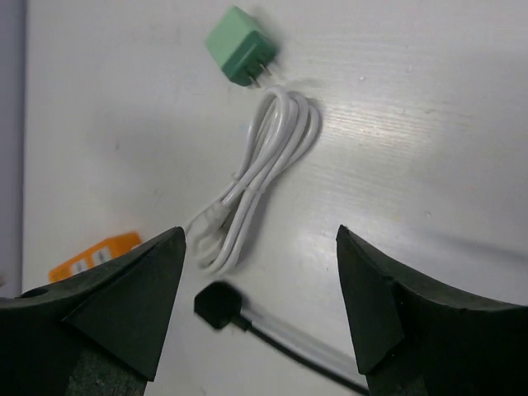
If a tool sits on the right side of the orange power strip seen at (114,247) in the camera's view and pushes it sideways, will the orange power strip seen at (114,247) move away from the gripper? yes
For a grab at the centre of this view, which way should the robot correct to get the orange power strip seen at (114,247), left or right? left
